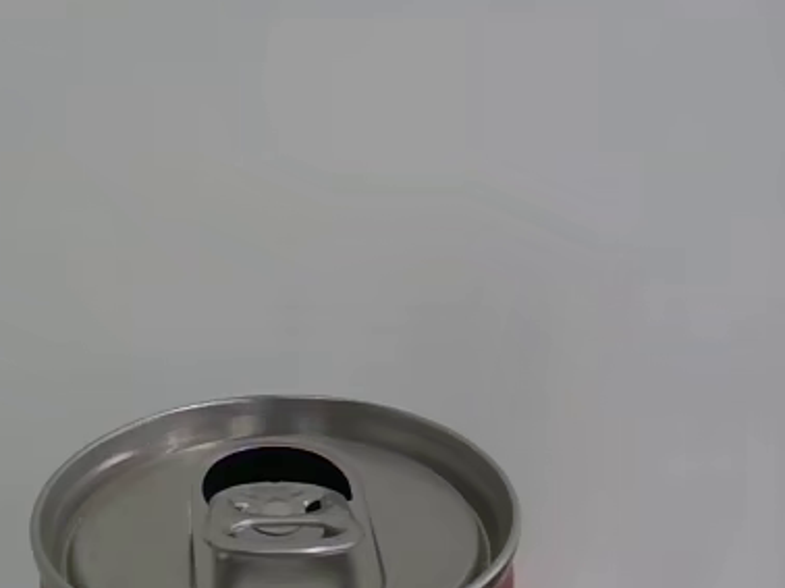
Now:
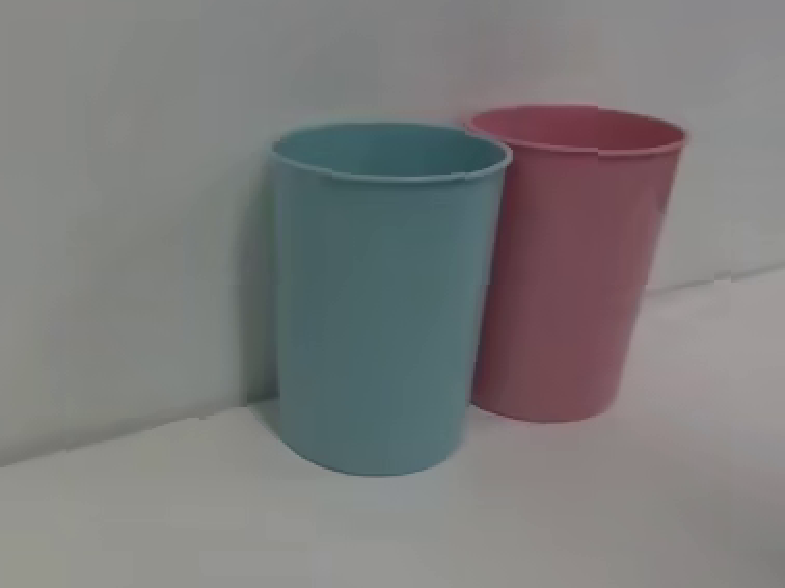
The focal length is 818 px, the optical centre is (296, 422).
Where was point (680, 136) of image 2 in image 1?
out of view
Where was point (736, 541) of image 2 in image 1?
out of view
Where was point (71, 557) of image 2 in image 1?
out of view
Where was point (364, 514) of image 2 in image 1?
out of view
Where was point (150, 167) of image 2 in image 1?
out of view
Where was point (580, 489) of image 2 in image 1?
out of view
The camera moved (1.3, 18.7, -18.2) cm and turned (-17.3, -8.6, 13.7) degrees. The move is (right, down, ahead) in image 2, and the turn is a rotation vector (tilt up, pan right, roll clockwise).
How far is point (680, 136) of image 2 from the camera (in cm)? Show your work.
In image 1: out of view, so can't triangulate
Estimated depth ≈ 60.7 cm
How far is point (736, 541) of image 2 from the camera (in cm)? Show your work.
In image 1: out of view, so can't triangulate
Estimated depth ≈ 53.5 cm
